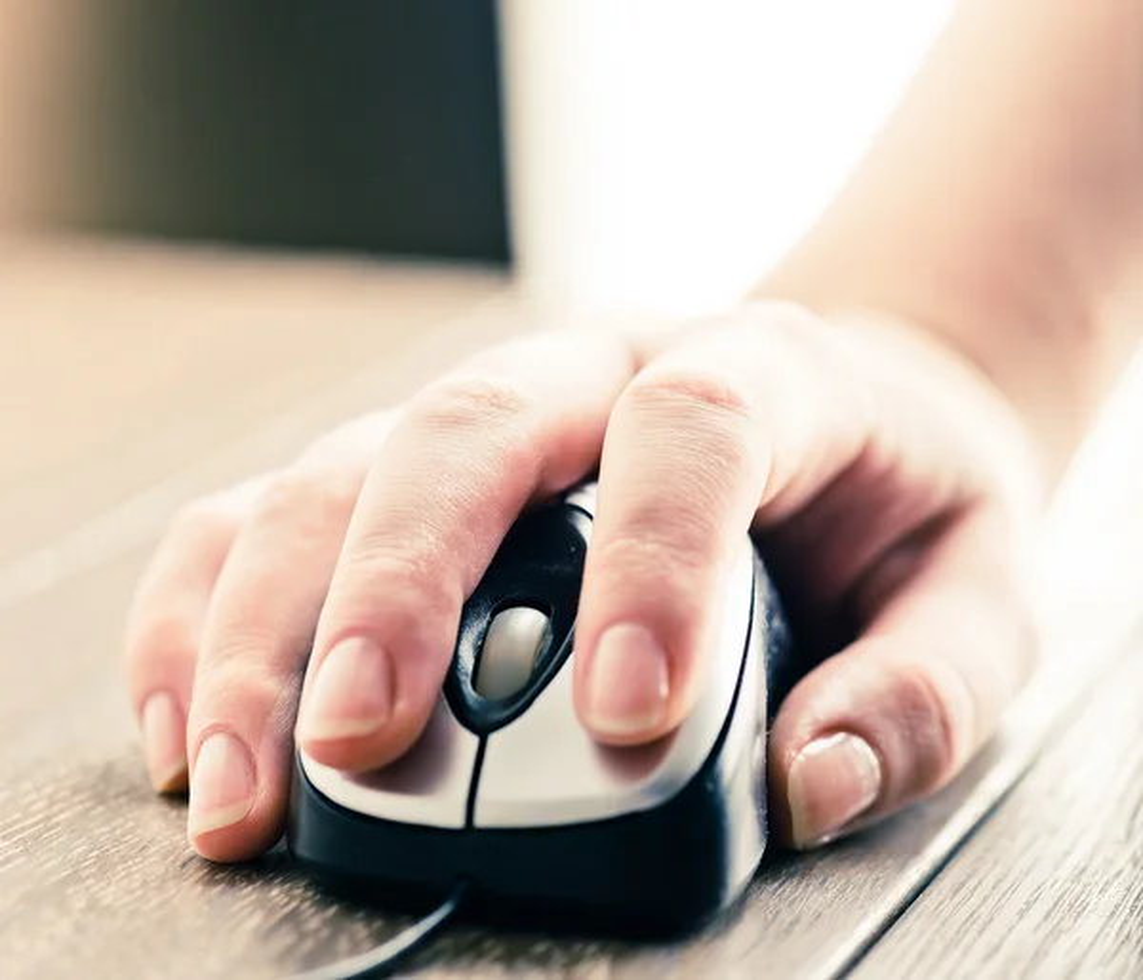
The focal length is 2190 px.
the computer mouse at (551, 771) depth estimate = 0.26 meters
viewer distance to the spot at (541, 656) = 0.27 meters
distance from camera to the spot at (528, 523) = 0.29 meters
